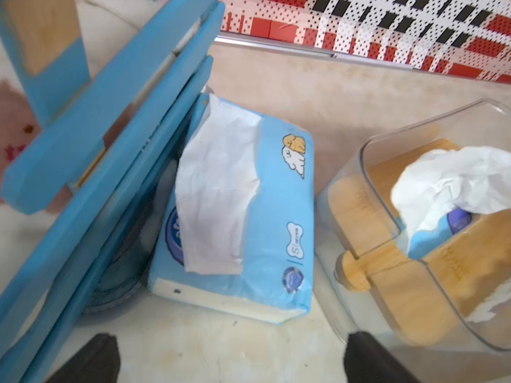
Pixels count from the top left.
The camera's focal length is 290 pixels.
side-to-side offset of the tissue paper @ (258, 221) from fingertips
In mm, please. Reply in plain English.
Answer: The left-right offset of the tissue paper @ (258, 221) with respect to the end effector is 18 millimeters right.
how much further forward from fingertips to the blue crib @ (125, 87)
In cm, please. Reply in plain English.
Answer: The approach depth from the fingertips to the blue crib @ (125, 87) is about 5.2 centimeters.
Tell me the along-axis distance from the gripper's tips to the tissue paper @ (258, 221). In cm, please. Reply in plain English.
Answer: The fingertips would draw level with the tissue paper @ (258, 221) after a forward move of 9.1 centimeters.
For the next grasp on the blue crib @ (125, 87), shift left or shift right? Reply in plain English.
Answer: Relative to the end effector, the blue crib @ (125, 87) falls on the left.
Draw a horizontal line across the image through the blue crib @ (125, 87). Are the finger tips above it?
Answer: No.
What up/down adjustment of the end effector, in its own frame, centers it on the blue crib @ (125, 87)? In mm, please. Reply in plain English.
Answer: The up/down offset of the blue crib @ (125, 87) from the tool axis, in the gripper's frame, is 69 millimeters up.
